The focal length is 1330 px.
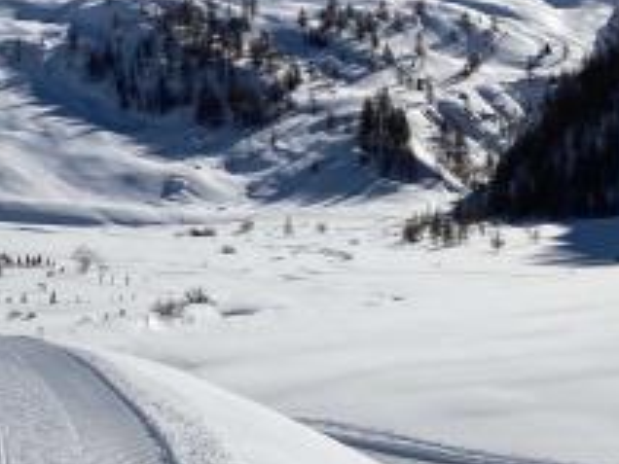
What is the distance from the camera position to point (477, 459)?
15756 mm

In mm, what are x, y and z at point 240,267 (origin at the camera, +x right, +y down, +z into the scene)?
(-3860, 1956, 74461)

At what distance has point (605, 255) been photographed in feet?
230

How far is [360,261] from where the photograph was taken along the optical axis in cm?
7510

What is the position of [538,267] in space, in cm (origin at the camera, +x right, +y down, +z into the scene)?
(1036, 159, 6397)

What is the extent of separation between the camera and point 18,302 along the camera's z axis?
179 ft

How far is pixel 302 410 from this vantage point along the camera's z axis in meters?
20.3

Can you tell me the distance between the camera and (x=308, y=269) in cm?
6804

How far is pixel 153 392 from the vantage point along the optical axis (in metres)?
18.0

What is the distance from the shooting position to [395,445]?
56.0 feet

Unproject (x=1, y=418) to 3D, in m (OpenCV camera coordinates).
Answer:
(-3.55, 2.17, 15.12)

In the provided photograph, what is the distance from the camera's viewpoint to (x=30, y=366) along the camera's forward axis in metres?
21.8
